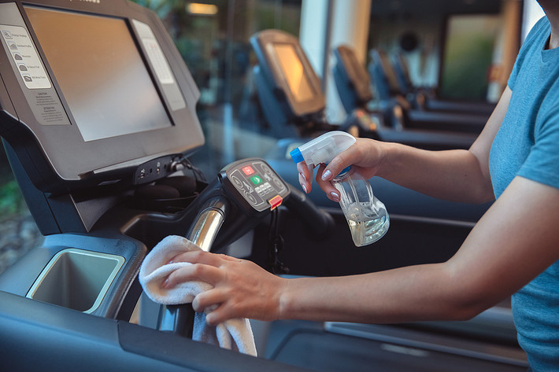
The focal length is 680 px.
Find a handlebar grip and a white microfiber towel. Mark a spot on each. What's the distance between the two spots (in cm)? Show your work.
Handlebar grip: at (309, 212), depth ≈ 133.4 cm
White microfiber towel: at (188, 292), depth ≈ 88.0 cm
Offset across the image ≈ 19.8 cm
Depth offset = 133.4 - 88.0 = 45.4 cm
Distance = √(offset across the image² + depth offset²) = √(19.8² + 45.4²) = 49.5 cm
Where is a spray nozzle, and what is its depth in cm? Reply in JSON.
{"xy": [323, 148], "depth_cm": 106.5}
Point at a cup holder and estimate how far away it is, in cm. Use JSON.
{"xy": [76, 279], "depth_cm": 108.1}
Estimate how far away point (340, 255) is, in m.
1.469
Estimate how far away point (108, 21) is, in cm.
124.9
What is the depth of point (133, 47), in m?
1.282
